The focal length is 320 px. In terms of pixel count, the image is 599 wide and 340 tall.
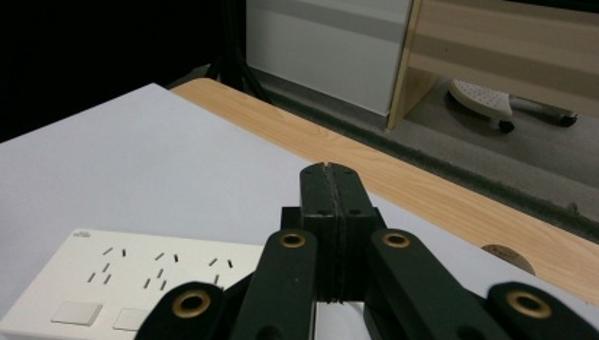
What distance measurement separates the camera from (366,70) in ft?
4.580

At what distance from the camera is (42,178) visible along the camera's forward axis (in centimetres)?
35.2

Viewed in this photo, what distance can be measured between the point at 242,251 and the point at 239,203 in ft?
0.261

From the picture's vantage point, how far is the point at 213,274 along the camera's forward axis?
0.779ft

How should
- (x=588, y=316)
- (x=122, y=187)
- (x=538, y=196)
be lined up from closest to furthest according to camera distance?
(x=588, y=316), (x=122, y=187), (x=538, y=196)

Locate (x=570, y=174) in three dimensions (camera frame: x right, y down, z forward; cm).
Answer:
(110.7, 1.8, 127.5)

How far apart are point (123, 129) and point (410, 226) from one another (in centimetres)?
38.4

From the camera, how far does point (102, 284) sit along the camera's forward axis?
0.757 feet

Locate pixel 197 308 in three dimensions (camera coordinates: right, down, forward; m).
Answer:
(-0.018, 0.025, 0.056)

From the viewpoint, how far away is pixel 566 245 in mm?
311

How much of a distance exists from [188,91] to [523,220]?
0.520m

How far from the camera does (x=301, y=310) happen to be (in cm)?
5.2

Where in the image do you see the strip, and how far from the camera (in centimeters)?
[129, 281], 23.3 centimeters

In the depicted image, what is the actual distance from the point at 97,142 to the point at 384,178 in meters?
0.368

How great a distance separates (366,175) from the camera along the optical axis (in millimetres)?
387

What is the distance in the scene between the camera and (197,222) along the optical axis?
30.6 centimetres

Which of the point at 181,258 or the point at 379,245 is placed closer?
the point at 379,245

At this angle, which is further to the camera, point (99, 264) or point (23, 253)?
point (23, 253)
